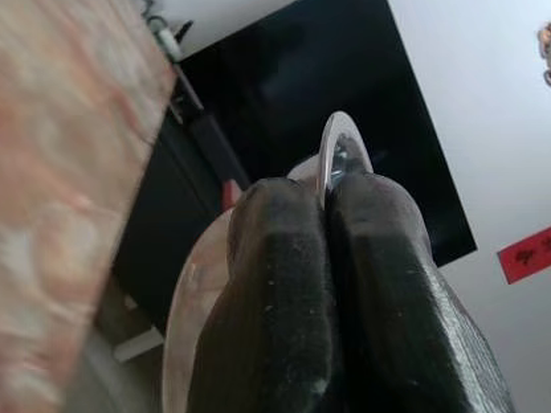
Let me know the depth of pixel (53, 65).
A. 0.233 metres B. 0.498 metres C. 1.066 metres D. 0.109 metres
B
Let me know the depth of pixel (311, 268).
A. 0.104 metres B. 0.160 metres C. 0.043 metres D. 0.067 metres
D
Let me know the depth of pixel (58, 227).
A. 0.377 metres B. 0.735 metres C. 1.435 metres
A
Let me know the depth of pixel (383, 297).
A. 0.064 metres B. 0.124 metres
A
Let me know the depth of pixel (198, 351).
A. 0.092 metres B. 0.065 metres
B
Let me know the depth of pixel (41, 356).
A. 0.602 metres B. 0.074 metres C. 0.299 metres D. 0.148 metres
C
